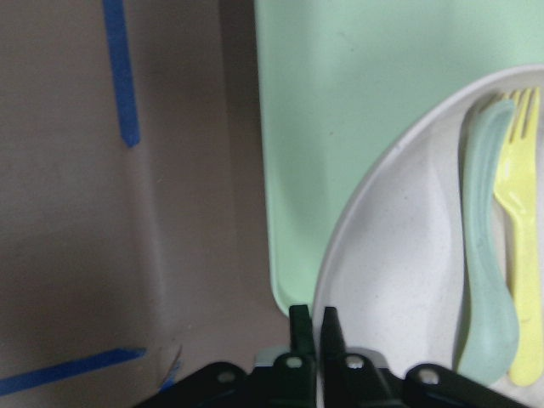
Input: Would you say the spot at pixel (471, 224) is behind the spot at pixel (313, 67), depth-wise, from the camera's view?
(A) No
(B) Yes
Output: A
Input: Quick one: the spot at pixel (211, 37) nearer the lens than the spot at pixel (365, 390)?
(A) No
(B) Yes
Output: A
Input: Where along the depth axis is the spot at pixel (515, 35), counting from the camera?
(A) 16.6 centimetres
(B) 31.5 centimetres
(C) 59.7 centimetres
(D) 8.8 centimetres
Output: B
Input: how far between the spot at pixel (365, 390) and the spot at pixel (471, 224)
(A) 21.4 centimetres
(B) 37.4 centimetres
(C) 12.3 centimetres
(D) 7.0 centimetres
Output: C
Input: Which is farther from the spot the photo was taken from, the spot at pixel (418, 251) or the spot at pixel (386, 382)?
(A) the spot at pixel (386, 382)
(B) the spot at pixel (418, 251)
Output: B
